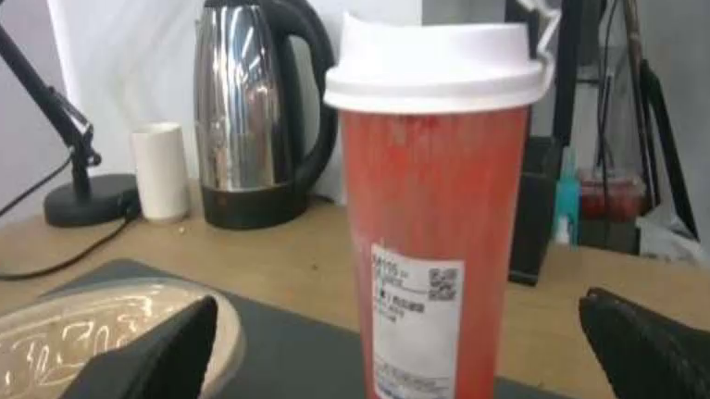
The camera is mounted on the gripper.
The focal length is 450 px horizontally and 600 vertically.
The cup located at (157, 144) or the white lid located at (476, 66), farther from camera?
The cup

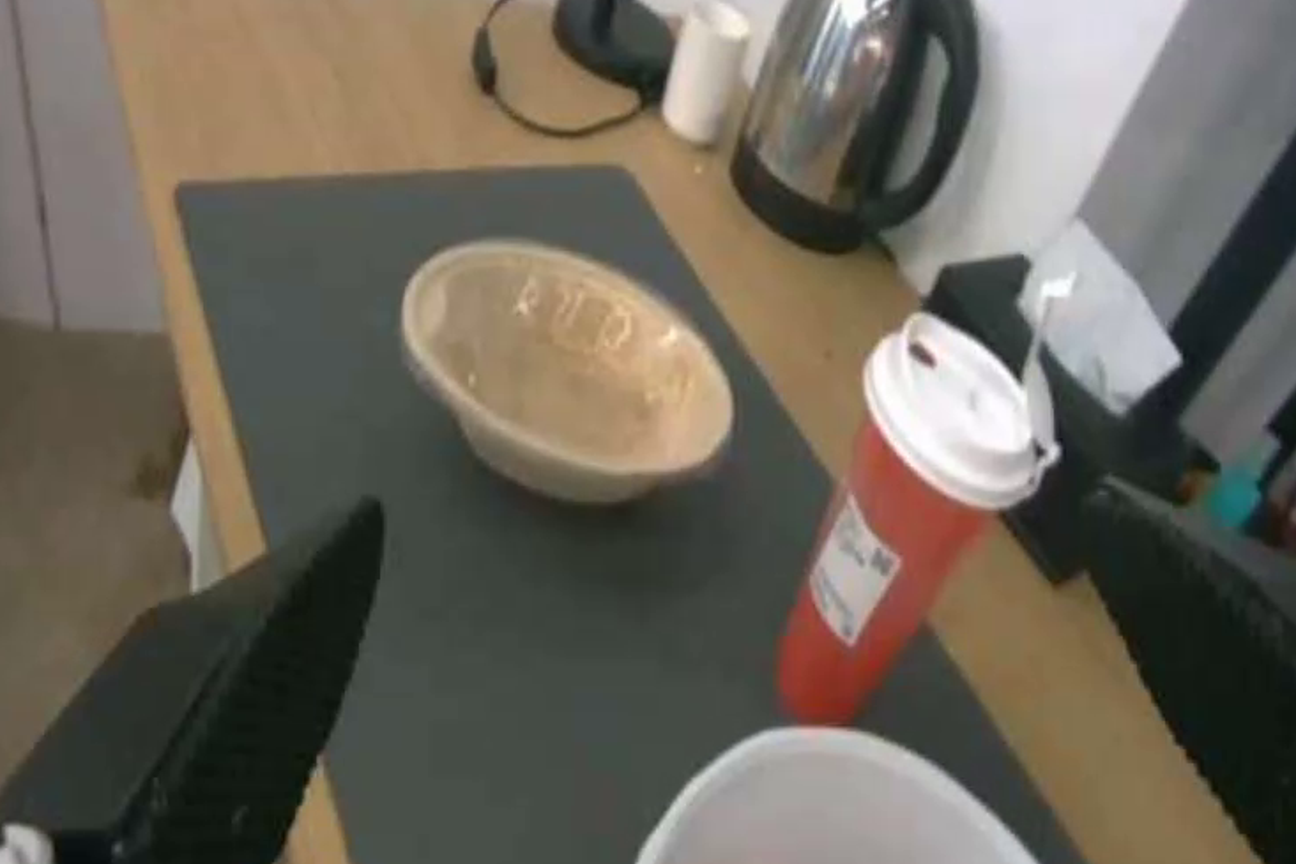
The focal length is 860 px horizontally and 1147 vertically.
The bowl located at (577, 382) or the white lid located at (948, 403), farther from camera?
The bowl

